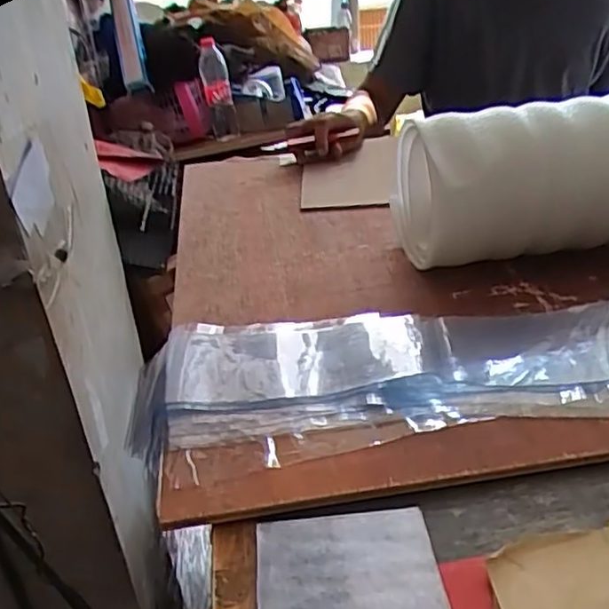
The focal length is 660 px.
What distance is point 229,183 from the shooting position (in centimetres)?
98.9

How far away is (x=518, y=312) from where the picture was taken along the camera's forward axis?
0.60 metres

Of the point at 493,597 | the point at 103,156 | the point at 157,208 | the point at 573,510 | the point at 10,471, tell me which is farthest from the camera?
the point at 157,208

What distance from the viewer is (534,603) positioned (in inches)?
13.89

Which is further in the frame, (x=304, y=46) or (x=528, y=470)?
(x=304, y=46)

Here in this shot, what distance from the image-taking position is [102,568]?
3.390ft

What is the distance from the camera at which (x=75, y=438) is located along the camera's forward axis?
0.96 metres

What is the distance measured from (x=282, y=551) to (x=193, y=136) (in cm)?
127.1

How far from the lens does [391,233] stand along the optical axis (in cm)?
76.4

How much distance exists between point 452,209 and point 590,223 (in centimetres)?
14.7

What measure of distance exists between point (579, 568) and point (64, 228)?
0.78 meters

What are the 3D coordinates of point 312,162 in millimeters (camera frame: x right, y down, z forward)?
(13, -221, 1026)

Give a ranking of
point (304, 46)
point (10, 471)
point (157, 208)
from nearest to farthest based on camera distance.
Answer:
point (10, 471), point (157, 208), point (304, 46)

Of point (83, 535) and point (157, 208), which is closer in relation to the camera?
point (83, 535)

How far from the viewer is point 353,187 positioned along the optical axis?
98.4 cm

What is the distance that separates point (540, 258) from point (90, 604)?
0.84 metres

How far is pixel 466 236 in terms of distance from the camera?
671 mm

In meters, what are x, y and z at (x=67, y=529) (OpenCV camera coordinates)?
(-0.354, 0.336, 0.987)

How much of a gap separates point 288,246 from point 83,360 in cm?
43.5

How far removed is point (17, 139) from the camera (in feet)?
2.68

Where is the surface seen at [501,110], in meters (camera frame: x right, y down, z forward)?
(0.188, -0.186, 0.633)

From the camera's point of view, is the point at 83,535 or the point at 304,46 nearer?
the point at 83,535
